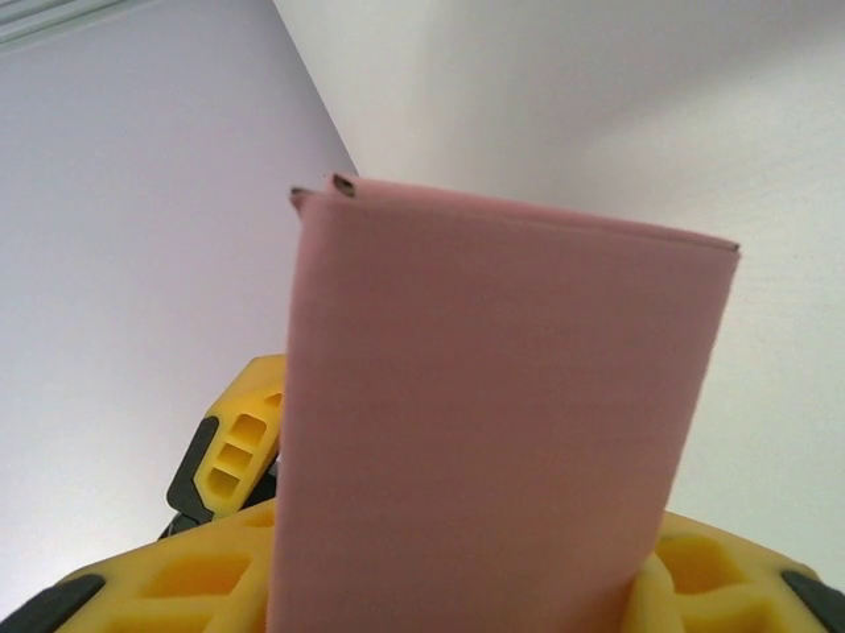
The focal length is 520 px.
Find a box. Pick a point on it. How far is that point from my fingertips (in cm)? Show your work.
Where the fingertips would meet: pixel (430, 511), depth ~ 9.4 cm
Box: pixel (502, 422), depth ~ 5.4 cm
Ahead = object depth - fingertip depth = 5.4 - 9.4 = -4.0 cm
Right of the fingertips ~ 0.7 cm
Down from the fingertips ~ -2.4 cm
Straight-line distance = sqrt(ahead**2 + right**2 + down**2) = sqrt((-4.0)**2 + 0.7**2 + (-2.4)**2) = 4.7 cm
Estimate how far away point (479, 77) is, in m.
0.290
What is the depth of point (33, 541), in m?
0.689
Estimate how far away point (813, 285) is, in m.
0.162
